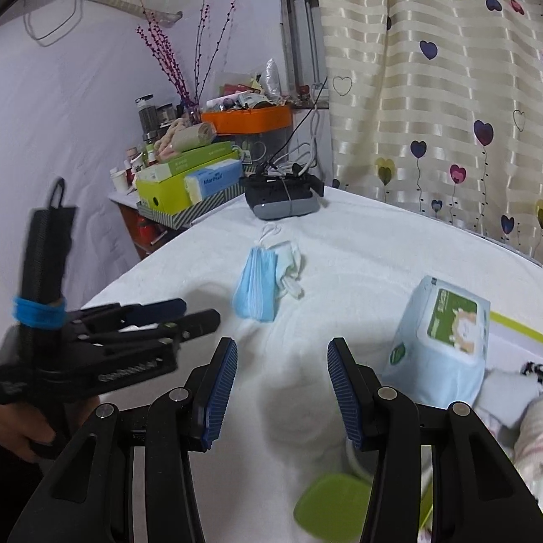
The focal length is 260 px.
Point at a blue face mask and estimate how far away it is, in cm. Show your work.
Position in the image: (255, 293)
Edge pixels: (253, 318), (256, 246)
Apparent size = √((256 − 253)² + (318 − 246)²) = 72 px
Actual size ≈ 8.5 cm
Depth = focal length × actual size ÷ apparent size = 260 × 8.5 ÷ 72 = 30.7 cm
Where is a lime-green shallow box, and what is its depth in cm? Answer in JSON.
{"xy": [168, 196], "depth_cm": 56.1}
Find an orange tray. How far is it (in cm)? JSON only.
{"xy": [243, 121], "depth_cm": 66.2}
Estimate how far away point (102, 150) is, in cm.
80.7
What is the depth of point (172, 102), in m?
0.93
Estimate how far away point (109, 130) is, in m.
0.78
